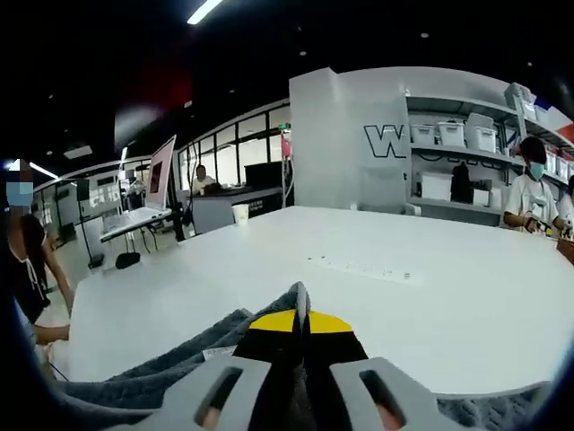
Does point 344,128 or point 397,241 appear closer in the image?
point 397,241

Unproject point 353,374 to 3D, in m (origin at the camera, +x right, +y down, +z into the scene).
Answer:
(0.019, 0.050, 0.046)

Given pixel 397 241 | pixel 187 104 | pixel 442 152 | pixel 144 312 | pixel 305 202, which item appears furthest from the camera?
pixel 305 202

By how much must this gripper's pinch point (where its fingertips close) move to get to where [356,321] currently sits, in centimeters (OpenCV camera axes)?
(7.5, 8.4, 11.2)

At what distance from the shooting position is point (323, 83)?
83.39 inches

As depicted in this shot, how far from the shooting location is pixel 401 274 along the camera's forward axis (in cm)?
34.5

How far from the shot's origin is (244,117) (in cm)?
380.3

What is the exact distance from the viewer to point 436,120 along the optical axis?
5.345ft

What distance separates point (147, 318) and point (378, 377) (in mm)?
355

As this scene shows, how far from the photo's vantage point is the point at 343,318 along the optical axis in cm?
25.0

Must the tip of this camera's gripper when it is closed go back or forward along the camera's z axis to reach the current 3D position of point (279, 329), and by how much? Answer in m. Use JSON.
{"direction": "back", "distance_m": 0.046}

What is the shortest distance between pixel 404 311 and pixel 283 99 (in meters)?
3.96

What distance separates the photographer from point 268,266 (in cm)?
42.7

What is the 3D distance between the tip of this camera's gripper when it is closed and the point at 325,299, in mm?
188

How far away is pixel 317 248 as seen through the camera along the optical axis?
1.690 ft

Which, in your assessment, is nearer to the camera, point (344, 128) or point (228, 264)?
point (228, 264)

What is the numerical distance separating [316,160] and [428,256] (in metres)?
2.31

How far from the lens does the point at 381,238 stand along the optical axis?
55.3 cm

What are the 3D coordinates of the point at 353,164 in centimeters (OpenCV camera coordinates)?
(77.9, -82.1, 242.8)

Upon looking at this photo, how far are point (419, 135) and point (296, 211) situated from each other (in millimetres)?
1656

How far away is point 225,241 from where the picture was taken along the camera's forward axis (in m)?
0.60

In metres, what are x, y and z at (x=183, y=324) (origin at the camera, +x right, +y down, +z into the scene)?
(-0.178, 0.156, 0.227)

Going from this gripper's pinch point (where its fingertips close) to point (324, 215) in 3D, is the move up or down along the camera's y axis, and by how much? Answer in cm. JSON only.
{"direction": "up", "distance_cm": 9.6}

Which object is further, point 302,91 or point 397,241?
point 302,91

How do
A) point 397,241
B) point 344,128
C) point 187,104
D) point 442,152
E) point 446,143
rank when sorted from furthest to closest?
point 344,128, point 442,152, point 446,143, point 397,241, point 187,104

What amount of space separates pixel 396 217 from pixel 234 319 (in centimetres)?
79.2

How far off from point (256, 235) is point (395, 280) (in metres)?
0.47
